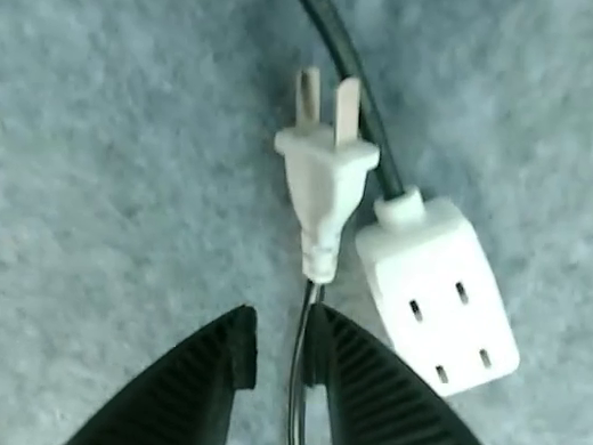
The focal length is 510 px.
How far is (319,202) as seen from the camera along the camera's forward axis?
120 millimetres

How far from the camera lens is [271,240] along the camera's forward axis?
0.459 ft

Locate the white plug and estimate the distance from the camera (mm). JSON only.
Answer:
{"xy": [326, 179], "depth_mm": 115}

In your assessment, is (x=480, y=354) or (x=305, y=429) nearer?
(x=480, y=354)

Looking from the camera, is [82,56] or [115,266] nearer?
[82,56]

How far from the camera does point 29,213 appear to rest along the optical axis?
13.5 centimetres

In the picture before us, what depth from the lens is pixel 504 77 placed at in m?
0.122

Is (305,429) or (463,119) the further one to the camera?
(305,429)

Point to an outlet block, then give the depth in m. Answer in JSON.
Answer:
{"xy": [440, 294], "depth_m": 0.125}

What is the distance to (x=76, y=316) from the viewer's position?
5.88 inches

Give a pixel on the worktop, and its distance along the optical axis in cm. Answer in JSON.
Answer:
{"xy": [81, 138], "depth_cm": 12.7}

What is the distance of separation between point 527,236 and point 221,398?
3.61 inches

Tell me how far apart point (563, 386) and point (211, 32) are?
0.147 m

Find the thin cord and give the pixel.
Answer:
(299, 402)

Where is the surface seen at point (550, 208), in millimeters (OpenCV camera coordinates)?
(67, -4, 136)

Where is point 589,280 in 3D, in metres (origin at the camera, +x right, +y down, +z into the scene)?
(0.082, 0.016, 0.145)

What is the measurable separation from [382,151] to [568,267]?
2.66 inches

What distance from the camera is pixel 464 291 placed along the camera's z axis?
0.125 m

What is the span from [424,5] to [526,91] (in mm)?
33

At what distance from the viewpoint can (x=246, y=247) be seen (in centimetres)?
14.1

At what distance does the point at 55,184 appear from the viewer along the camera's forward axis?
0.433 ft
